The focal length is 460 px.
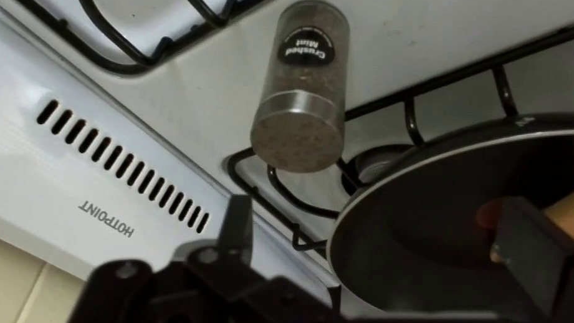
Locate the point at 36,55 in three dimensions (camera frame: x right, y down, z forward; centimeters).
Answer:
(-16.7, -7.1, 30.5)

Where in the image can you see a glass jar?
[308,61]

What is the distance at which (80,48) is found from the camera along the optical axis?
0.31m

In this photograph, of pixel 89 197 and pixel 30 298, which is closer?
pixel 89 197

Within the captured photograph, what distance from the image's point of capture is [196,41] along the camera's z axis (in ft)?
0.95

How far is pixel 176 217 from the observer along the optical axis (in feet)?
1.23

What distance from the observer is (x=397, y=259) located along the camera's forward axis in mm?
394

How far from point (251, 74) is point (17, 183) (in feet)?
0.55

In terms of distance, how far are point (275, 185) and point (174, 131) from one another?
91 mm

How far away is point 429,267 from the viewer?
1.338 ft

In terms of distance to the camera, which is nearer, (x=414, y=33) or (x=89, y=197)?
(x=414, y=33)

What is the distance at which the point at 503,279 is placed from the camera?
40.6 centimetres

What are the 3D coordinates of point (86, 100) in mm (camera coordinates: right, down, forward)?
(-143, -44, 327)

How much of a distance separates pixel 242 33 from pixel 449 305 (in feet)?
0.97

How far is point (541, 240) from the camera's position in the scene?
0.431 ft

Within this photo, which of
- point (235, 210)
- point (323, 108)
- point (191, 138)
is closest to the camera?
point (235, 210)

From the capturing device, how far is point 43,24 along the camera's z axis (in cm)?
29.5

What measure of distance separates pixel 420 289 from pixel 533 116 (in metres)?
0.22
